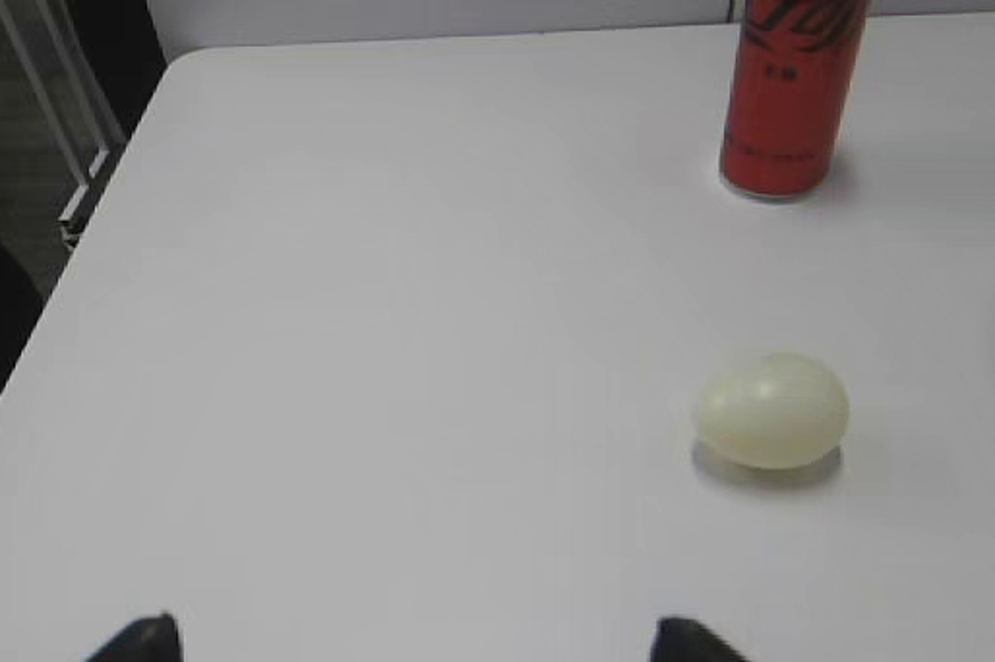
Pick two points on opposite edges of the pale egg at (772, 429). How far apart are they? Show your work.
Physical size: about 4.4 cm
Edges: (772, 355), (772, 471)
Size in pixels = 471 - 355 = 116 px
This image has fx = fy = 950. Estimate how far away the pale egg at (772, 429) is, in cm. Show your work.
Distance from the camera = focal length * physical size / size in pixels = 950 * 4.4 / 116 = 36.0 cm
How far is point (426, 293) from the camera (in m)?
0.459
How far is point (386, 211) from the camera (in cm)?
50.3
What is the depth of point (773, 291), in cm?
43.8
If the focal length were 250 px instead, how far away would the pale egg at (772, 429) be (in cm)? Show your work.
Distance from the camera = focal length * physical size / size in pixels = 250 * 4.4 / 116 = 9.5 cm
